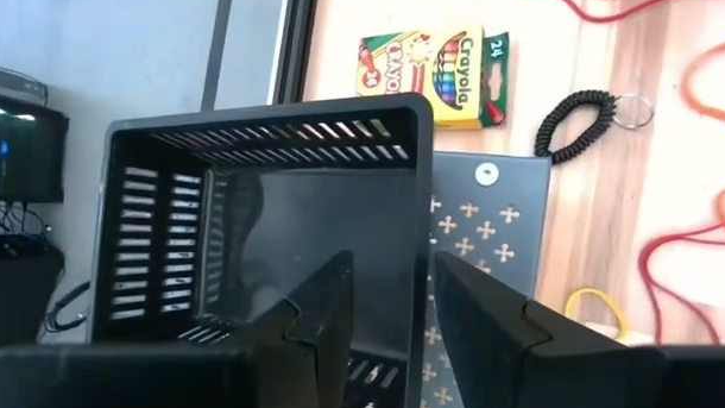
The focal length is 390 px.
Which is closer to the camera if you compare the black basket @ [263, 237] and the spot at [550, 140]?
The black basket @ [263, 237] is closest.
what depth is the spot at [92, 10] at
Use inches.
Roughly 77.2 inches.
What's the length of the vector from the spot at [598, 320] to the black basket @ [263, 237] (inches)?
Somewhere around 8.8 inches.
Estimate depth: the spot at [563, 12]. Use inches.
I'd say 10.9 inches.
How far away from the viewer does the spot at [140, 258] sit (inches)?
Around 7.7 inches.
Is the spot at [598, 320] nearer the camera than the spot at [340, 283], or is it the reverse?
The spot at [340, 283], it seems.
What's the 3D distance the spot at [92, 10] to the spot at [140, 258] (inches)?
Approximately 94.9 inches.
